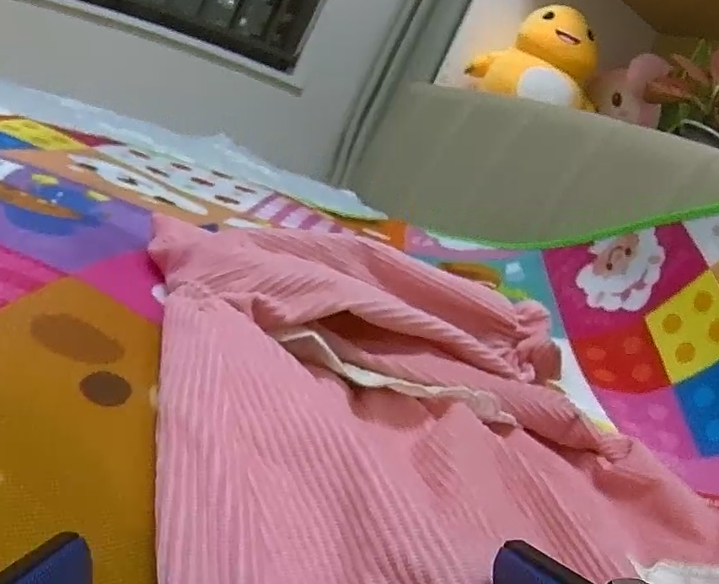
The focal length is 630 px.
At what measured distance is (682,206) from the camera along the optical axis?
664mm

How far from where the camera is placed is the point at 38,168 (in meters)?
0.452

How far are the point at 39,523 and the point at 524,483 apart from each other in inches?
7.79

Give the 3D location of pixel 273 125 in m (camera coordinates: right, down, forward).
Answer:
(-0.293, -0.600, 2.182)

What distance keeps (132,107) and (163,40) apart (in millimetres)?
259

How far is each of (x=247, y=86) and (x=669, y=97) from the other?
154.7 centimetres

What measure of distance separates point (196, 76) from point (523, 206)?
1.513m

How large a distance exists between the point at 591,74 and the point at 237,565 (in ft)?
4.876

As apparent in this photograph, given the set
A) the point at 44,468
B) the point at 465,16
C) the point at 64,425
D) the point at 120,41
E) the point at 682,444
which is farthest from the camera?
the point at 120,41

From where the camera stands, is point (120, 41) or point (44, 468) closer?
point (44, 468)

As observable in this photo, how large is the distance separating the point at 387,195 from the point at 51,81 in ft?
4.386

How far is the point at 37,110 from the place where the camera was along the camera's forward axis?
2.649 feet

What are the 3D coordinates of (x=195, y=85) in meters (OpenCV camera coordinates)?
(-0.546, -0.731, 2.058)

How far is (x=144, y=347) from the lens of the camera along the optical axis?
0.785 ft

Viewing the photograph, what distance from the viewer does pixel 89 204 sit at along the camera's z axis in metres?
0.416

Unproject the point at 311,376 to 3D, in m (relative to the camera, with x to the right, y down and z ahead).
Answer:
(-0.018, 0.032, 0.241)

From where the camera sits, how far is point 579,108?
1.360m

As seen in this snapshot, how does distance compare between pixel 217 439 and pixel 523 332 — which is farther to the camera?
pixel 523 332

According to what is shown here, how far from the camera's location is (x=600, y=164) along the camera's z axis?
811mm

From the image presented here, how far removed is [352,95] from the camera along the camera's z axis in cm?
221.4

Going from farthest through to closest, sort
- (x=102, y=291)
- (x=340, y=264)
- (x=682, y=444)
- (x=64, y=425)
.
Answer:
(x=682, y=444) > (x=340, y=264) > (x=102, y=291) > (x=64, y=425)

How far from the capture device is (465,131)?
1.151 m

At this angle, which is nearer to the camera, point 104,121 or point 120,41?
point 104,121
